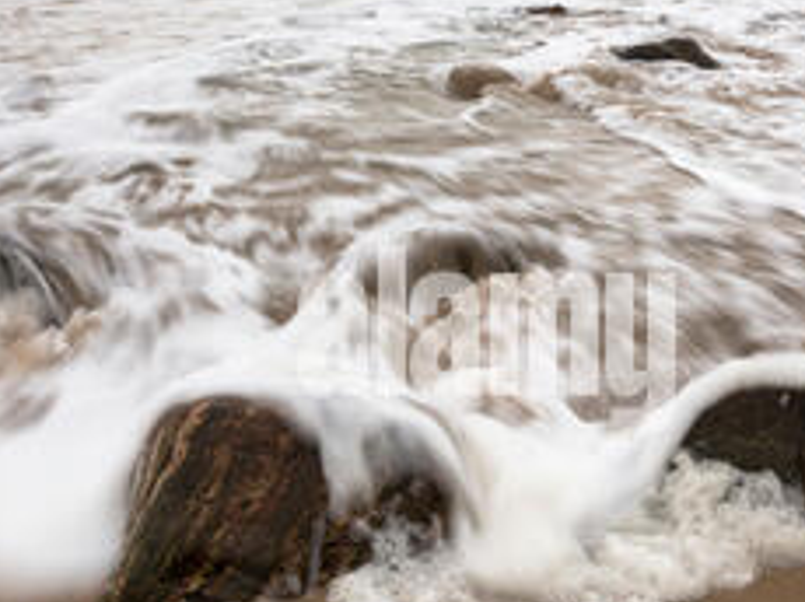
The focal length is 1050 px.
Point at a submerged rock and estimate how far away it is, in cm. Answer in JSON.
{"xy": [250, 516], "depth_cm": 213.6}
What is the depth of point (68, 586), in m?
2.177
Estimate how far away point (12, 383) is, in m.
2.681
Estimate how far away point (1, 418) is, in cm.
257.6
